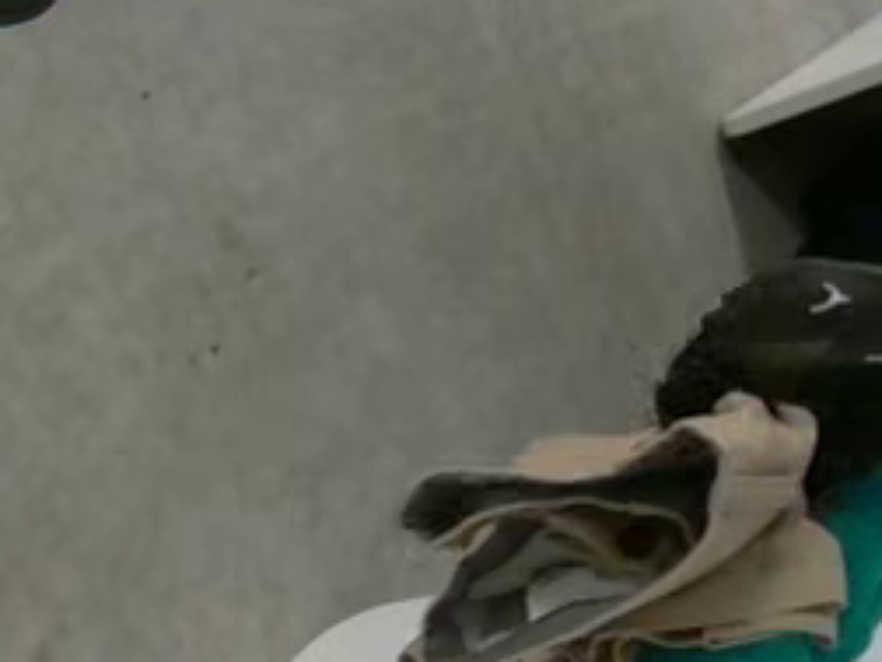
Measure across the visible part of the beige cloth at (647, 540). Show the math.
Physical size ~ 16.1 cm
Opposite edges: (451, 575), (806, 513)
Apparent size = sqrt((806 - 451)**2 + (575 - 513)**2) = 360 px
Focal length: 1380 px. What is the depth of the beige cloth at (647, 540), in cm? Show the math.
Distance = focal length * physical size / apparent size = 1380 * 16.1 / 360 = 61.7 cm
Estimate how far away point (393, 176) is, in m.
1.149
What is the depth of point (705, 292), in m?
1.595
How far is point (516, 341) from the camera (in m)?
1.245
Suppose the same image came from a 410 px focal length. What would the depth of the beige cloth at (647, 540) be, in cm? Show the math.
Distance = focal length * physical size / apparent size = 410 * 16.1 / 360 = 18.3 cm
